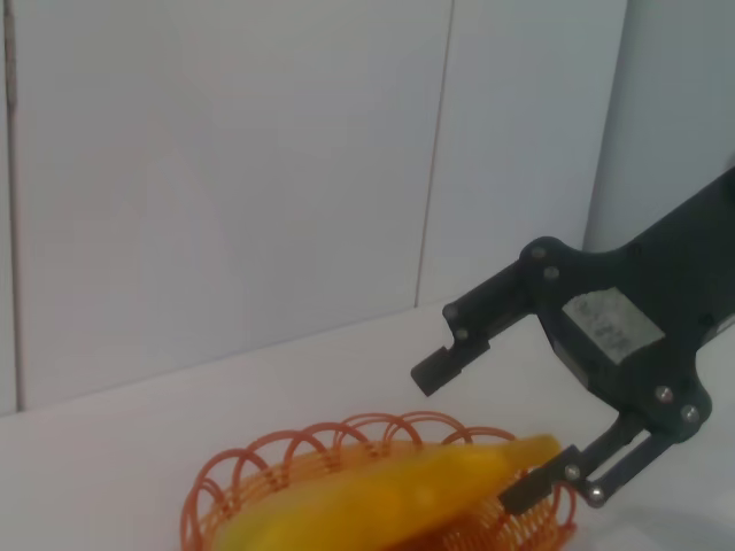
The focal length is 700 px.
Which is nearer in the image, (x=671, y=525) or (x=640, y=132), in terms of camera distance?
(x=671, y=525)

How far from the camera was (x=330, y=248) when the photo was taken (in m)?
0.59

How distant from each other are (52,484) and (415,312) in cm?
40.4

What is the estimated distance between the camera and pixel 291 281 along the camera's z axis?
56.6cm

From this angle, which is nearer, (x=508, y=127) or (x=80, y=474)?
(x=80, y=474)

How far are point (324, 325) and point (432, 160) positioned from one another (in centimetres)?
18.9

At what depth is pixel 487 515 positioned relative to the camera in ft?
1.11

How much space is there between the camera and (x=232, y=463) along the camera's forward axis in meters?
0.39

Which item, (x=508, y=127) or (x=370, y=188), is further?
(x=508, y=127)

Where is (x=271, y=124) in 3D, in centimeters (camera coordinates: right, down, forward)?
(-6.4, -11.2, 50.7)

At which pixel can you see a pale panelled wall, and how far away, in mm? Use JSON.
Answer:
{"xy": [231, 172], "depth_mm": 492}

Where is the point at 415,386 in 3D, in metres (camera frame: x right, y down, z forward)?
(0.041, 0.080, 0.521)

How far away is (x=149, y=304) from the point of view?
472 millimetres

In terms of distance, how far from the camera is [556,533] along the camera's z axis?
0.30m

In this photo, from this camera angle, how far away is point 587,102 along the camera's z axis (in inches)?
33.77

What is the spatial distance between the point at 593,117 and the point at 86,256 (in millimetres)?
668

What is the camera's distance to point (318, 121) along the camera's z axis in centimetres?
54.1

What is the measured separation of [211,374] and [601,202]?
63.4 centimetres
